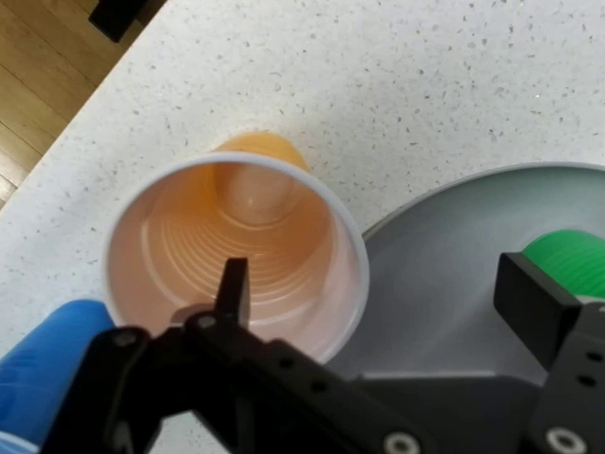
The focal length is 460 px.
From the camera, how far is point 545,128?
25.7cm

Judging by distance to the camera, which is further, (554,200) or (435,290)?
(435,290)

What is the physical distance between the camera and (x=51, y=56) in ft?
3.43

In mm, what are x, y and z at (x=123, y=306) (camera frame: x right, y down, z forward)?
(-64, 28, 162)

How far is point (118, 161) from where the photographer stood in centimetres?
26.1

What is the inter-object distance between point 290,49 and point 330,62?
0.02m

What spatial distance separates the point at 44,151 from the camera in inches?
44.76

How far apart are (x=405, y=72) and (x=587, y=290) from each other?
13.8 cm

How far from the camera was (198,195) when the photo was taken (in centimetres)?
24.2

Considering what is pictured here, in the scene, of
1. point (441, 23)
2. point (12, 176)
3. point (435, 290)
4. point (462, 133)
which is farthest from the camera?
point (12, 176)

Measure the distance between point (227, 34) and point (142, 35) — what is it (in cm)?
4.4

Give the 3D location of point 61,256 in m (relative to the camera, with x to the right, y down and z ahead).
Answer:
(-0.151, 0.018, 0.284)

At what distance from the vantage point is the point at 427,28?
236mm

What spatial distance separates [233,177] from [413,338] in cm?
15.7

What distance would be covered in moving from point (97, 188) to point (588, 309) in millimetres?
247

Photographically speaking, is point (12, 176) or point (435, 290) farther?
point (12, 176)

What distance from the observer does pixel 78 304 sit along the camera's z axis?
11.40 inches

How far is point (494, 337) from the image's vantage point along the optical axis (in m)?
0.31

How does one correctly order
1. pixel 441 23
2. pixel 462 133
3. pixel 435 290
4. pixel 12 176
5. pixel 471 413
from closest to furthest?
pixel 471 413 → pixel 441 23 → pixel 462 133 → pixel 435 290 → pixel 12 176

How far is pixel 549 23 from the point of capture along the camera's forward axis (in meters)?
0.24

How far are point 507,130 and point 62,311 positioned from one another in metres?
0.29

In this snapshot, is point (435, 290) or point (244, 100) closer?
point (244, 100)

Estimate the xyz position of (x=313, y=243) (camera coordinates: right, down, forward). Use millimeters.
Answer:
(5, 8, 225)
